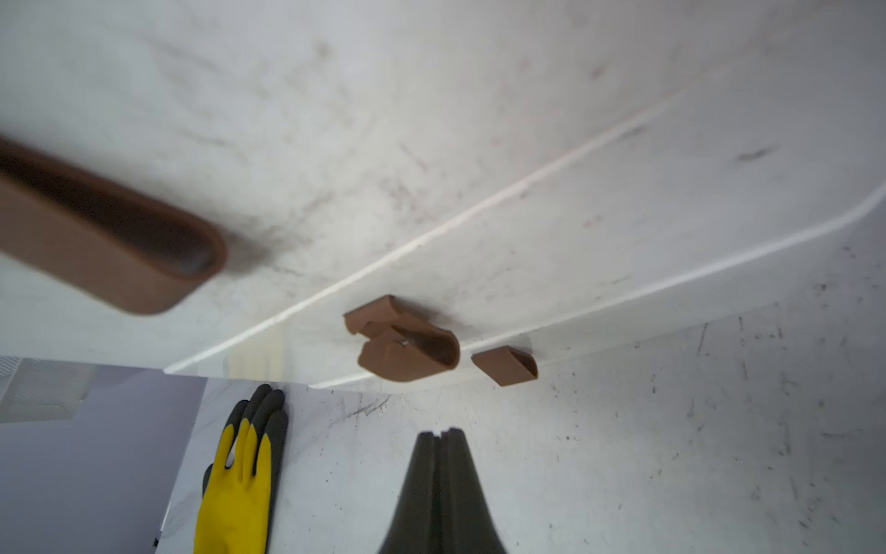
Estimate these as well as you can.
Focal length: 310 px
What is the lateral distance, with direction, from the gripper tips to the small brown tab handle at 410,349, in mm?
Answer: 11mm left, more or less.
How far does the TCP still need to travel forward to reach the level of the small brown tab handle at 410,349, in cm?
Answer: The small brown tab handle at 410,349: 2.7cm.
